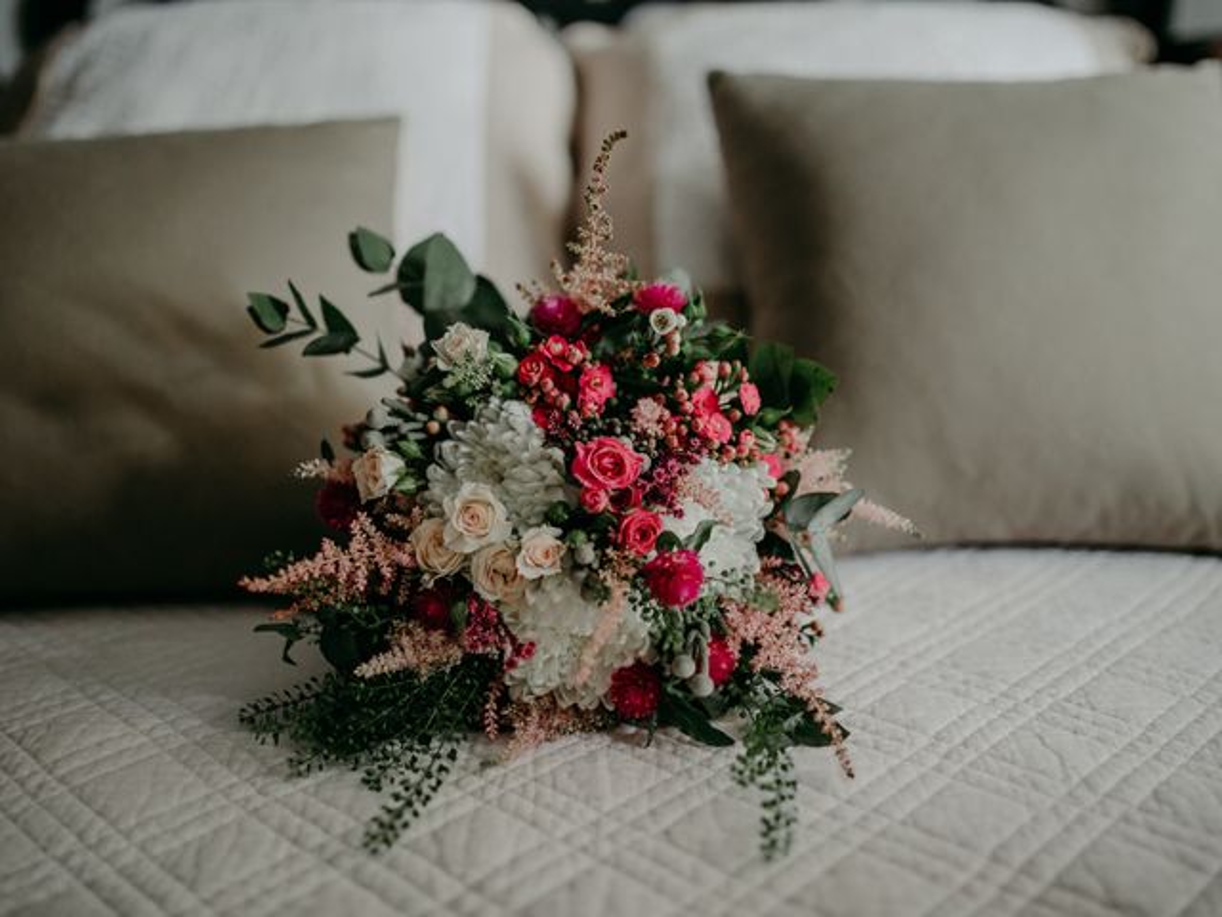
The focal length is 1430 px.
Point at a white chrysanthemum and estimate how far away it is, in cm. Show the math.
Location: (569, 642)
Edges: (514, 635), (648, 646)
Span in the image = √((648 - 514)² + (646 - 635)²) = 134 px
True span ≈ 7.5 cm
Depth = focal length · true span / span in the image = 1430 · 7.5 / 134 = 80.0 cm
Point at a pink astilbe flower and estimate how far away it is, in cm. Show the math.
Location: (785, 650)
Edges: (760, 575), (852, 774)
Span in the image = √((852 - 760)² + (774 - 575)²) = 219 px
True span ≈ 12.3 cm
Depth = focal length · true span / span in the image = 1430 · 12.3 / 219 = 80.3 cm
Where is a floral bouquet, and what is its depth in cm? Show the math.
Location: (558, 530)
Edges: (243, 581), (896, 518)
Span in the image = √((896 - 243)² + (581 - 518)²) = 656 px
True span ≈ 37.5 cm
Depth = focal length · true span / span in the image = 1430 · 37.5 / 656 = 81.7 cm
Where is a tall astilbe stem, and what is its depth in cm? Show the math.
Location: (594, 245)
Edges: (590, 310), (608, 136)
Span in the image = √((608 - 590)² + (310 - 136)²) = 175 px
True span ≈ 10.4 cm
Depth = focal length · true span / span in the image = 1430 · 10.4 / 175 = 85.0 cm
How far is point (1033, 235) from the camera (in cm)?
103.3
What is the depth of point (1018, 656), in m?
0.915
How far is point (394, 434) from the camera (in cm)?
85.2
